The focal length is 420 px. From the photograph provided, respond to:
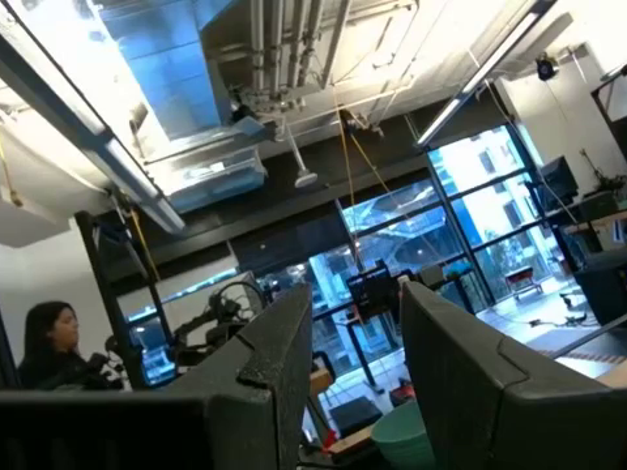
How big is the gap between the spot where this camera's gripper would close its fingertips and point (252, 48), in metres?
3.353

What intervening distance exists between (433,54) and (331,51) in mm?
1069

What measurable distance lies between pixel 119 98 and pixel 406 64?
2.468 m

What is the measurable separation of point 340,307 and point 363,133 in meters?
1.980

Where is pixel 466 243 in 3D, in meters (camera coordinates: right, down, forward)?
(1.636, 0.091, 4.483)

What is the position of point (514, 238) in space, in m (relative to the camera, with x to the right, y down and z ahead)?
(2.132, 0.035, 4.447)

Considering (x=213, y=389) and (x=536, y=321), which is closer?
(x=213, y=389)

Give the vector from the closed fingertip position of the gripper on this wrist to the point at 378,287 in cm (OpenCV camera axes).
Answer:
(52.8, 42.3, 343.9)

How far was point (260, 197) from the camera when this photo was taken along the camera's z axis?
462.6 cm

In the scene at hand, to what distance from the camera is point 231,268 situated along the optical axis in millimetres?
4484

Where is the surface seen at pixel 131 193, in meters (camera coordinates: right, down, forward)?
(-1.448, -0.327, 3.427)

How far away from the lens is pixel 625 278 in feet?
9.207

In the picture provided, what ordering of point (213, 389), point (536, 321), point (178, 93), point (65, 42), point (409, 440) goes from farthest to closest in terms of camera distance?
point (536, 321) > point (178, 93) > point (65, 42) > point (409, 440) > point (213, 389)

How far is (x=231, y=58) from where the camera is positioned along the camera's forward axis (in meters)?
3.135

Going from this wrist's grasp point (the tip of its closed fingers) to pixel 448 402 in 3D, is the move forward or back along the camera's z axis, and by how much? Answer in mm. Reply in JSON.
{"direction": "back", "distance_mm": 32}

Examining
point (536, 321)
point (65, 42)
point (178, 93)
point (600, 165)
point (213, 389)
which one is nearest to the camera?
point (213, 389)

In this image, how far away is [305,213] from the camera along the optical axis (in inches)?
181.39

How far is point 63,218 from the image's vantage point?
3.828 metres

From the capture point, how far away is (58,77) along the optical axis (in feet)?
7.199

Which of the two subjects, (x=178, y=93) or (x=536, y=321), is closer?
(x=178, y=93)

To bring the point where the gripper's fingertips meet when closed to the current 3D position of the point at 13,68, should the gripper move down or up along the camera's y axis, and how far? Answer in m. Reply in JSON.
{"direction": "up", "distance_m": 0.764}

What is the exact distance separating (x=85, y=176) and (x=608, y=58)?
15.392ft

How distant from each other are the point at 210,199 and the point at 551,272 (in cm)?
362.8

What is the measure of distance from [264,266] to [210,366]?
4.466 meters

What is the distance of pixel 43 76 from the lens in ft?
6.767

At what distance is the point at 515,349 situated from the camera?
7.0 centimetres

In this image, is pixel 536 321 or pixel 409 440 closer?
pixel 409 440
